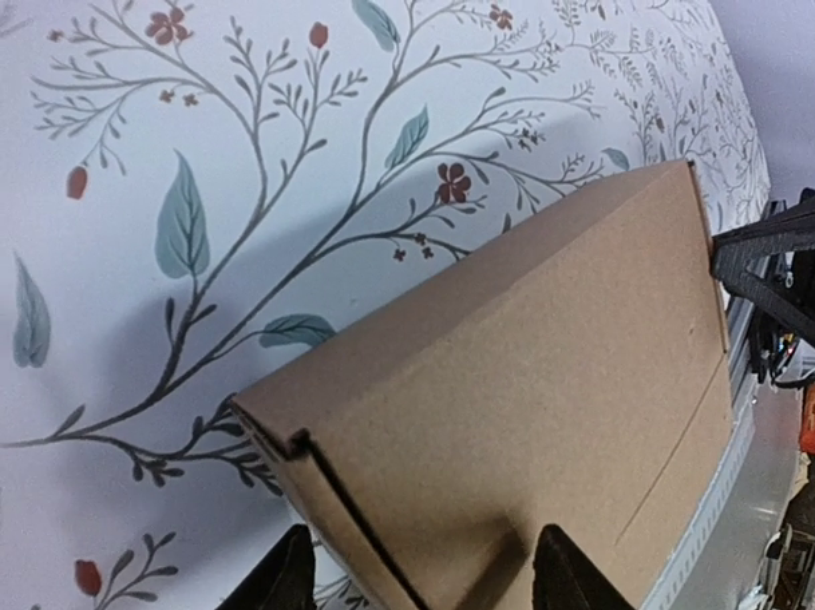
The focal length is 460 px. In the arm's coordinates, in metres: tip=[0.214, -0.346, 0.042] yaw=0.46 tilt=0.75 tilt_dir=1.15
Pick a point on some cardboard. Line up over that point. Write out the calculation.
Cardboard: at (539, 387)
Spot straight below the gripper: (425, 550)
Gap right in the picture ~ 0.025 m
Gap up in the picture ~ 0.037 m
Picture right, in the arm's axes = (cos(yaw), sin(yaw)) = (cos(0.46), sin(0.46)) = (0.896, 0.444)
Picture up, in the arm's axes = (-sin(yaw), cos(yaw)) = (-0.444, 0.896)
Move = gap right * picture right + gap up * picture up = 0.025 * (0.896, 0.444) + 0.037 * (-0.444, 0.896) = (0.006, 0.044) m
New position = tip + move = (0.214, -0.346) + (0.006, 0.044) = (0.220, -0.302) m
Length of the move = sqrt(0.006**2 + 0.044**2) = 0.044 m
Already lined up (within 0.02 m)? 0.044 >= 0.02, so no
